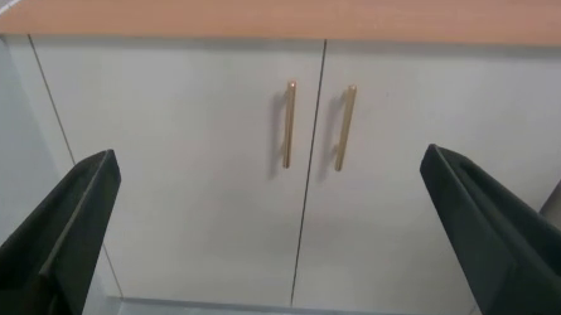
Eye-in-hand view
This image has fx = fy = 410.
depth of the cabinet doors at (318, 164) = 0.638 m
estimated depth of point (482, 119) = 0.579 m
camera-nearest of point (525, 193) and point (57, 63) = point (57, 63)
point (110, 57) distance from viewpoint = 0.522 m
point (407, 267) z-depth = 0.799 m
sensor-to-point (185, 204) distance = 0.700 m
camera-to-point (429, 108) distance = 0.570 m
